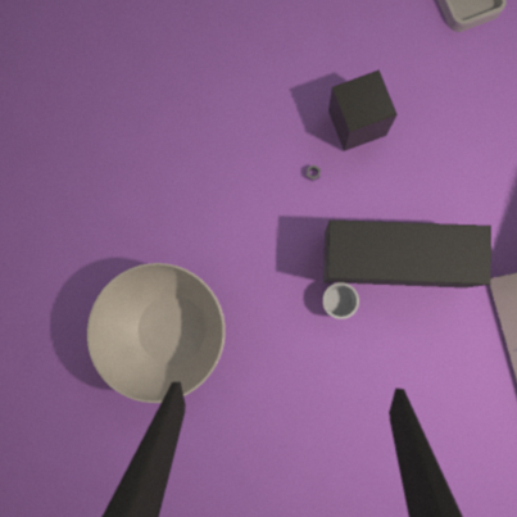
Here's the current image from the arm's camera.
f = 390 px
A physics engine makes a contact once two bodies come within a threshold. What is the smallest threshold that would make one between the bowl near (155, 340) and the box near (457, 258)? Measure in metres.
0.092
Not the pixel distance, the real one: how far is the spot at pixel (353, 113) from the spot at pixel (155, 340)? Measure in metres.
0.274
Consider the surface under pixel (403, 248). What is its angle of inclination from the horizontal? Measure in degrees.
0
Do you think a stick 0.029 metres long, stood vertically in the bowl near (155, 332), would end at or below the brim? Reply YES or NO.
YES
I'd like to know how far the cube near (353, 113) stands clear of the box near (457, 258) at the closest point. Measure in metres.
0.080
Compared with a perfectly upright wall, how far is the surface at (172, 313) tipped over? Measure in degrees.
90
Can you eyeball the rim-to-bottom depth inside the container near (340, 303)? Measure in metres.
0.017
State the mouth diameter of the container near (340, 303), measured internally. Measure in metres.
0.028
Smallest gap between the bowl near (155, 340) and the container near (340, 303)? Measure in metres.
0.089
